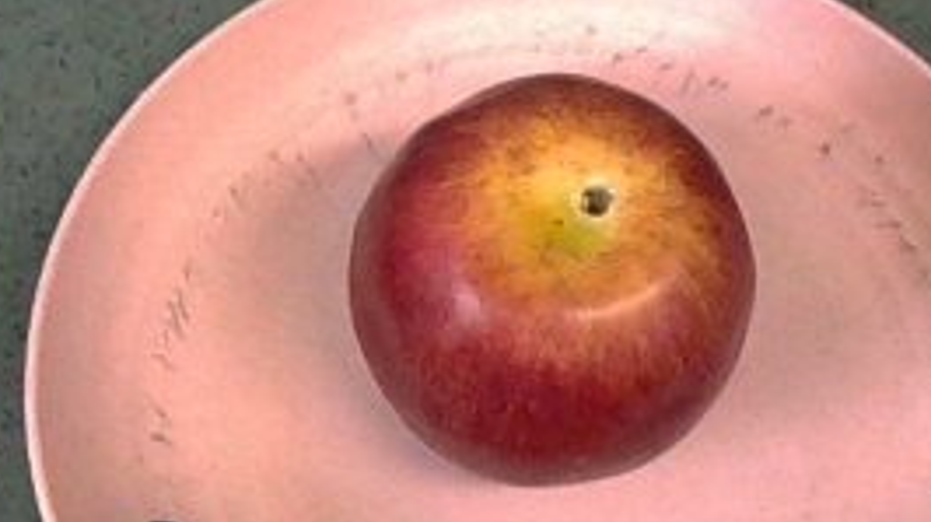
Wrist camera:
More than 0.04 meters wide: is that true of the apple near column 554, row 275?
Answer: yes
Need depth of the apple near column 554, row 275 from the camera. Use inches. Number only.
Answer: 9.6
